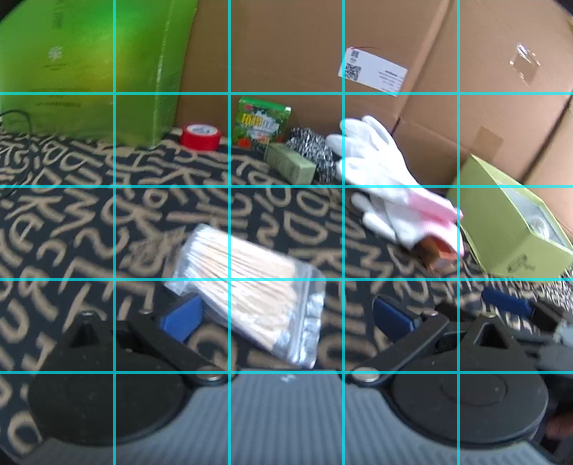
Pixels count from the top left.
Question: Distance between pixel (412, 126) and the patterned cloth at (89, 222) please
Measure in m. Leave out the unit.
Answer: 0.375

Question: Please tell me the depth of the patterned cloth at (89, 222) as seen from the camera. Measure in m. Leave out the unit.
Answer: 0.160

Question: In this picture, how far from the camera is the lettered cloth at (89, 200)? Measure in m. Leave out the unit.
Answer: 0.174

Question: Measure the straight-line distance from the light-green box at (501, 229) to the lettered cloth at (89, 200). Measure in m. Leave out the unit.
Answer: 0.440

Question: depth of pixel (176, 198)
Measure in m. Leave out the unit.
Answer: 0.207

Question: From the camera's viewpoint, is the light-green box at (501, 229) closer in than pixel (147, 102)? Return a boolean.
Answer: False

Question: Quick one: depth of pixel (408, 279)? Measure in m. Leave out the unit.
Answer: 0.221

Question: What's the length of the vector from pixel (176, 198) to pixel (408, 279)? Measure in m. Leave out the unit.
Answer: 0.214

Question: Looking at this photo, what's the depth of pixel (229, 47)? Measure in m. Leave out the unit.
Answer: 0.236

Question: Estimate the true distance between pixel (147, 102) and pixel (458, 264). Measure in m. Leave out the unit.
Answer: 0.378

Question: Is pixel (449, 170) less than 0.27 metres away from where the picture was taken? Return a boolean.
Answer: False

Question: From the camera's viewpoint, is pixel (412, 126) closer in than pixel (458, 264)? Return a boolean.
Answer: False

